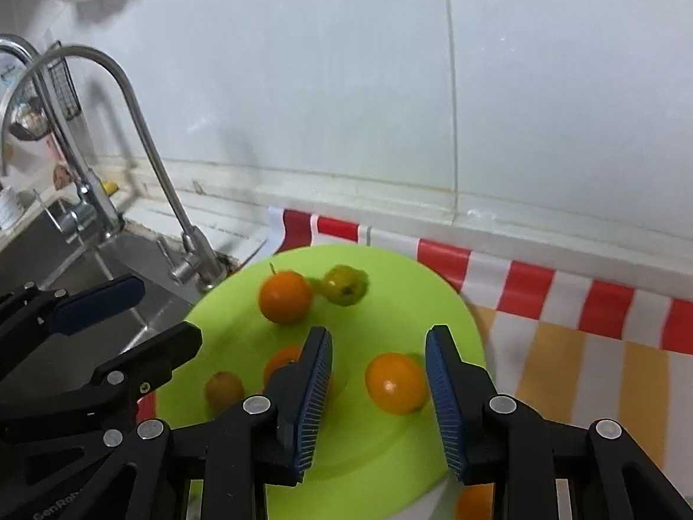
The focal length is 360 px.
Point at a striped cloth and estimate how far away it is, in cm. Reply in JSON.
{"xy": [613, 361], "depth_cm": 19.7}
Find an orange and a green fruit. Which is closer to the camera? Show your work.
Orange: pixel (397, 385), depth ~ 18.4 cm
Green fruit: pixel (342, 286), depth ~ 26.0 cm
Compare the depths: 18.4 < 26.0
Answer: orange
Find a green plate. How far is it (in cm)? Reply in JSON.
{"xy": [378, 460], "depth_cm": 16.8}
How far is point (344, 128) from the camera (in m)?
0.272
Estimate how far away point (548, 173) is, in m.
0.220
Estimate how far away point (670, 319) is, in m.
0.200
